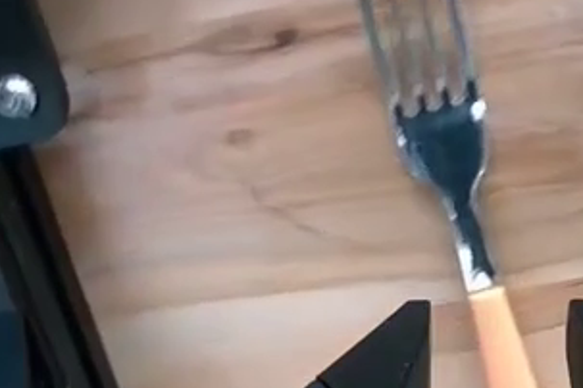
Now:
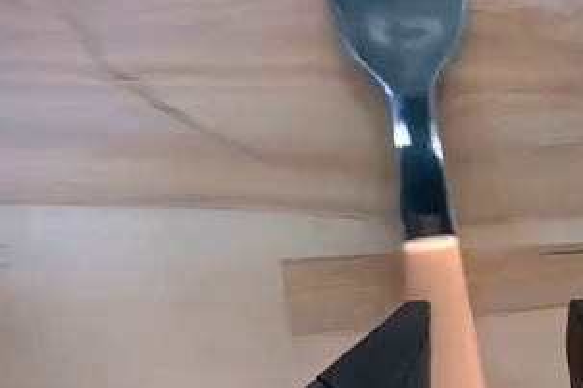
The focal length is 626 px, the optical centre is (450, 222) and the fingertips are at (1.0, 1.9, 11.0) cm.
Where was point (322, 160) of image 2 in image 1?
[409, 246]
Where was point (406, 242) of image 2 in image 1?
[469, 293]
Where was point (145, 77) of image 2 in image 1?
[290, 209]
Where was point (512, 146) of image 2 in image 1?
[532, 220]
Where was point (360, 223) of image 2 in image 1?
[437, 284]
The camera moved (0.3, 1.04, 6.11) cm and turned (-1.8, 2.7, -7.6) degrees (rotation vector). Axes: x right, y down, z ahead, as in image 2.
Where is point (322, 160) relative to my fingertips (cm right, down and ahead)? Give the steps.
Same point in image 1: (409, 246)
Lens distortion: small
Corrected for the turn = (409, 246) rotated by (1.8, -2.7, 7.6) degrees = (378, 219)
Shift in y = 219 - 160 = 59 px
Pixels from centre = 219 - 222 = -3 px
Depth = (focal length · move down - pixels from centre · move ahead) / shift = (626 · 1.04 - (-3) · 6.11) / 59 = (651.04 - (-18.33)) / 59 = 669.37 / 59 = 11.3 cm
Right of the camera = (x - centre x) · depth / focal length = (322 - 450) · 11.3 / 626 = -2.3 cm
Down from the camera = (y - centre y) · depth / focal length = (160 - 222) · 11.3 / 626 = -1.1 cm
From the fingertips = (right, down, depth) - fingertips = (-2.3, -1.1, 11.3) - (1.0, 1.9, 11.0) = (-3.3, -3.0, 0.3) cm
Between the fingers? no
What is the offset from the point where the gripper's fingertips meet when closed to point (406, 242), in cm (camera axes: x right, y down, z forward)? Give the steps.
Same point in image 1: (469, 293)
Lens distortion: small
Corrected for the turn = (469, 293) rotated by (1.8, -2.7, 7.6) degrees = (431, 273)
Shift in y = 273 - 242 = 31 px
Pixels from centre = 273 - 222 = 51 px
Depth = (focal length · move down - pixels from centre · move ahead) / shift = (626 · 1.04 - 51 · 6.11) / 31 = (651.04 - 311.61) / 31 = 339.43 / 31 = 10.9 cm
Right of the camera = (x - centre x) · depth / focal length = (406 - 450) · 10.9 / 626 = -0.8 cm
Down from the camera = (y - centre y) · depth / focal length = (242 - 222) · 10.9 / 626 = 0.3 cm
From the fingertips = (right, down, depth) - fingertips = (-0.8, 0.3, 10.9) - (1.0, 1.9, 11.0) = (-1.8, -1.6, -0.1) cm
Between the fingers? maybe
